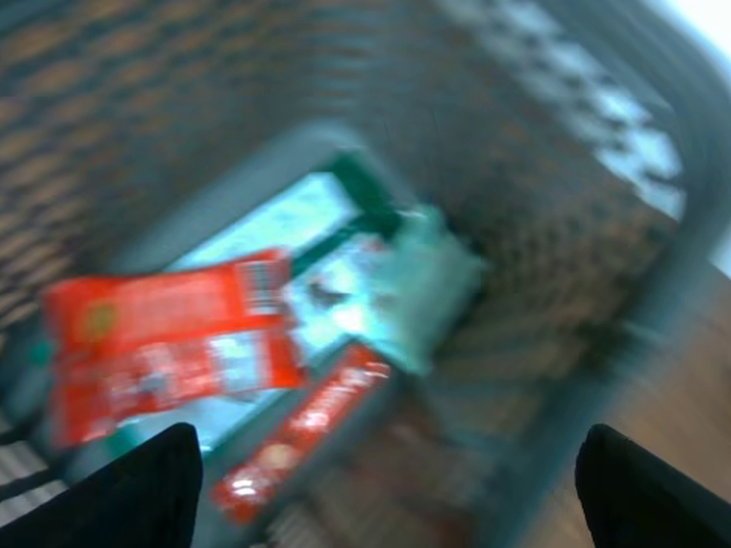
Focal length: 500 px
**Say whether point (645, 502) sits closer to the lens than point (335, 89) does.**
Yep

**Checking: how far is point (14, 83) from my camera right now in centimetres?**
23.2 cm

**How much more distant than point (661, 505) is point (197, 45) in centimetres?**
22.7 cm

